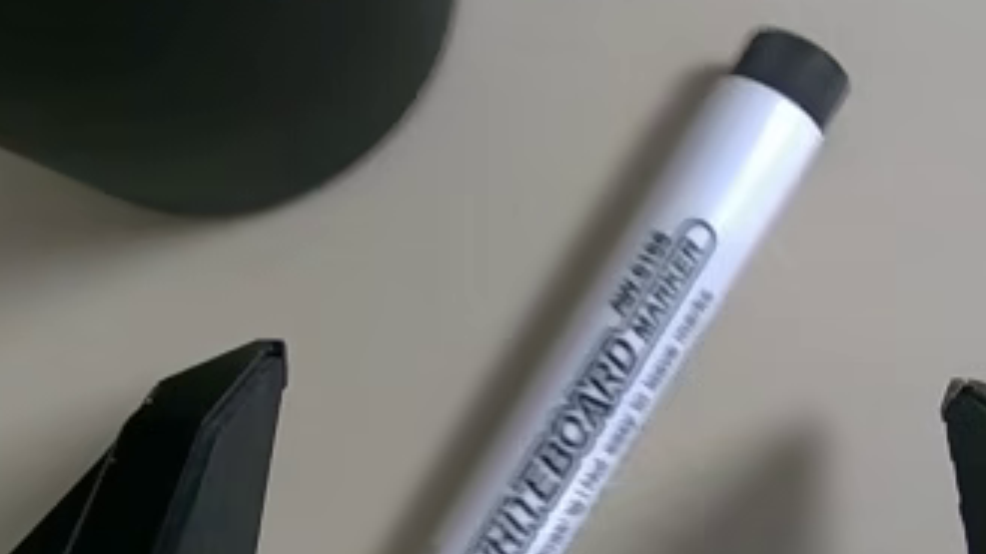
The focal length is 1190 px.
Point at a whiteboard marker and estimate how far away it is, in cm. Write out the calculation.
Pixel: (567, 519)
Endpoints: (490, 447), (589, 509)
Span in pixels = sqrt((589 - 490)^2 + (509 - 447)^2) = 117 px
Real span ≈ 1.4 cm
Distance from the camera = focal length * real span / span in pixels = 1190 * 1.4 / 117 = 14.2 cm
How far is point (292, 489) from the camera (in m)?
0.154
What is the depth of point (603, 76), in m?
0.158
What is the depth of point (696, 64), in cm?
15.8
